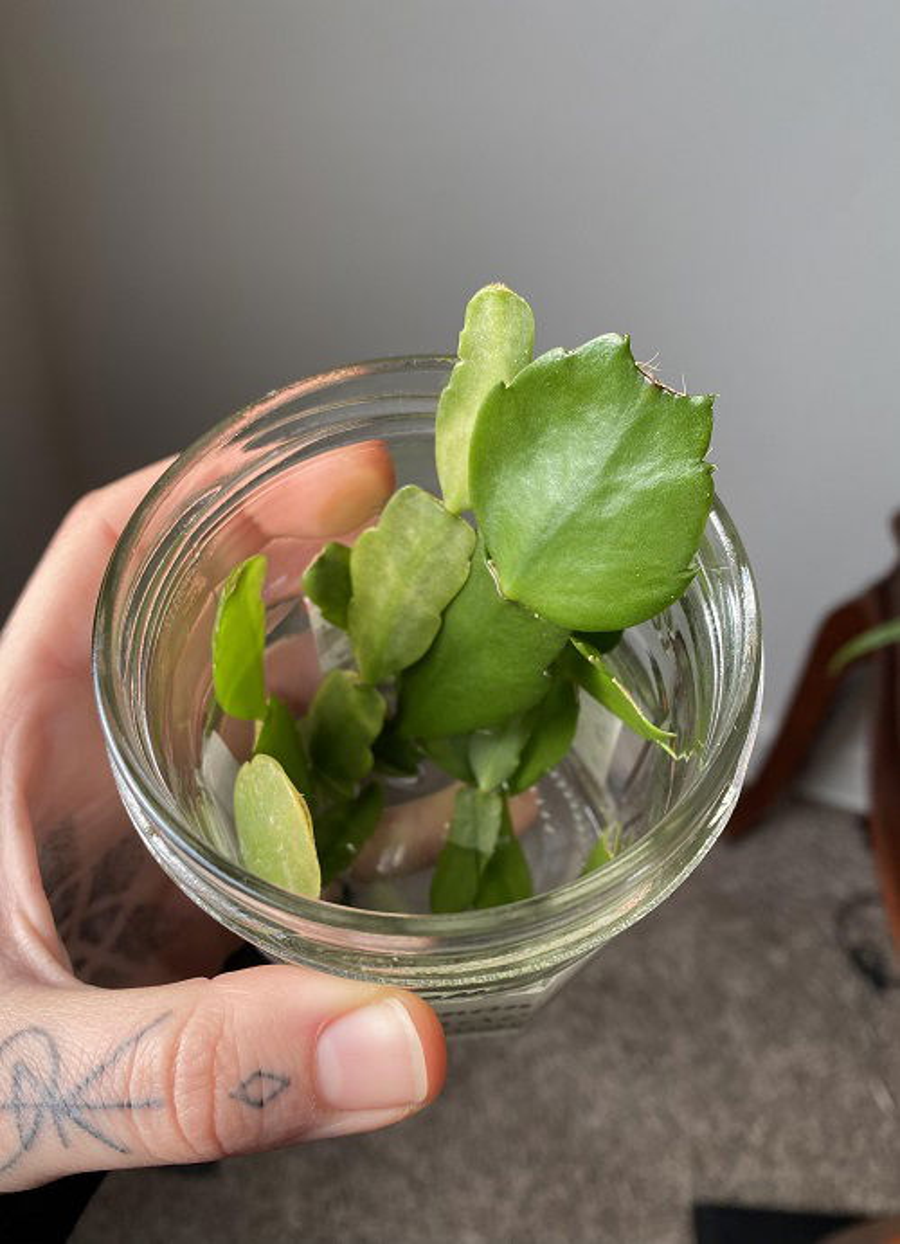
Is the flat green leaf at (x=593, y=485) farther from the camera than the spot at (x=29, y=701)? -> No
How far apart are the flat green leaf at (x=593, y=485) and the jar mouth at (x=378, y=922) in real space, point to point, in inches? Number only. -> 2.2
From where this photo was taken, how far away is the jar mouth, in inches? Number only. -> 9.4
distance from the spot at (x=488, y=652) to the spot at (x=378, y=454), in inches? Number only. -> 1.7
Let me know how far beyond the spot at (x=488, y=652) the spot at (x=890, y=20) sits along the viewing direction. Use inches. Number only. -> 3.6
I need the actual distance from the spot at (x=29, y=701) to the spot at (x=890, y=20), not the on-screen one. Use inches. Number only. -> 7.3
